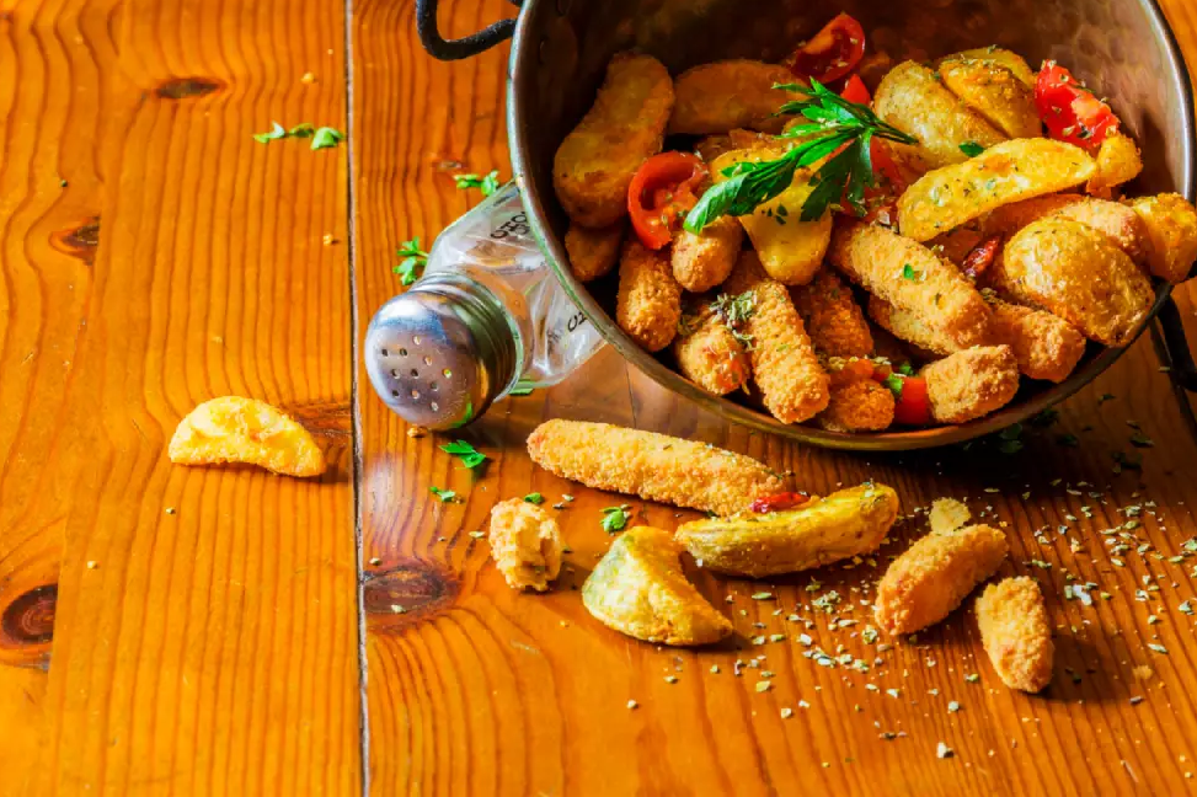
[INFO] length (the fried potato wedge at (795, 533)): 60 millimeters
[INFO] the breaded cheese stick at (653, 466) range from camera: 793 millimeters
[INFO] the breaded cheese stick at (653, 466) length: 80 millimeters
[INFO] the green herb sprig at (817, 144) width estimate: 39 millimeters
